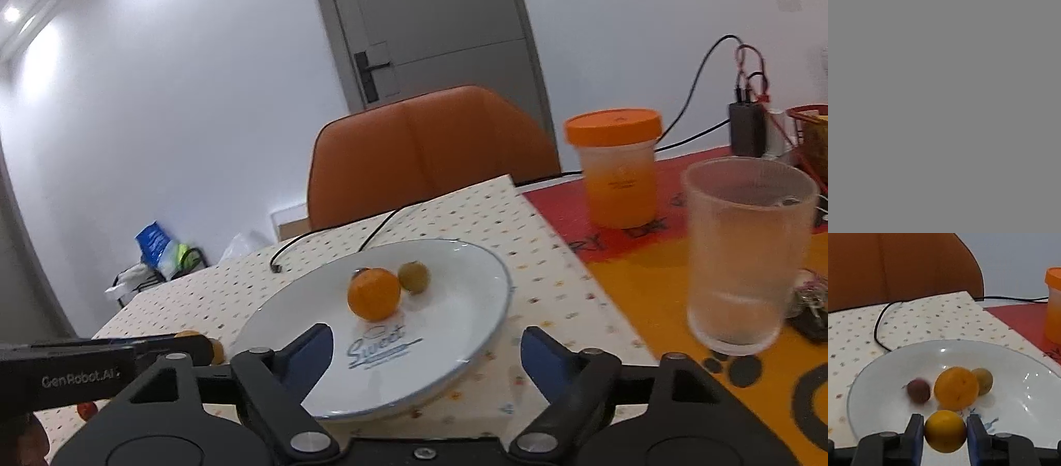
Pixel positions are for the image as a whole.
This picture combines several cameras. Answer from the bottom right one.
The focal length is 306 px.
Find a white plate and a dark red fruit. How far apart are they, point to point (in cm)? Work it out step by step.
White plate: pixel (1036, 404), depth ≈ 29.5 cm
Dark red fruit: pixel (918, 390), depth ≈ 28.9 cm
Offset across the image ≈ 11.8 cm
Depth offset = 29.5 − 28.9 = 0.6 cm
Total distance = √(offset across the image² + depth offset²) = √(11.8² + 0.6²) = 11.8 cm
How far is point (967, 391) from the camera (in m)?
0.287
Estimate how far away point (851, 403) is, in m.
0.242
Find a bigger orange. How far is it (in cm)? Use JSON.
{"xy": [956, 387], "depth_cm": 28.6}
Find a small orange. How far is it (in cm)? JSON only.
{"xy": [945, 431], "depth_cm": 13.2}
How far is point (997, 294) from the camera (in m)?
1.375
